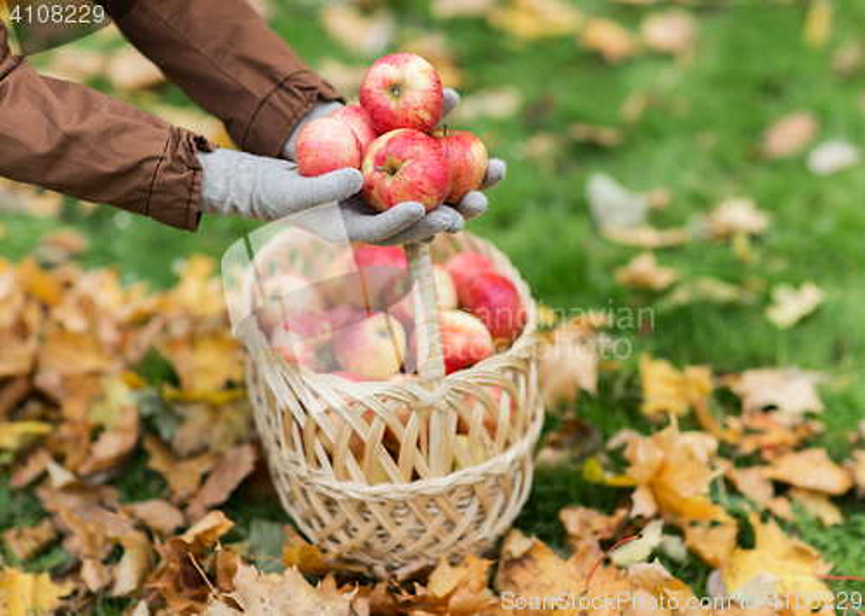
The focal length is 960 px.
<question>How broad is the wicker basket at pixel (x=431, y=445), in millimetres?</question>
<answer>279</answer>
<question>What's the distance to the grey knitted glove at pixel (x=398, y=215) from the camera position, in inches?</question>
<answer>29.5</answer>
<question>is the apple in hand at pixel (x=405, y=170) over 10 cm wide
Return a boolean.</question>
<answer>False</answer>
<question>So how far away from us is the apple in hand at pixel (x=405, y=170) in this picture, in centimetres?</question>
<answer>78.0</answer>
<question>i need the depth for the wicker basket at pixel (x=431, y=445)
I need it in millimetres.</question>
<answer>837</answer>
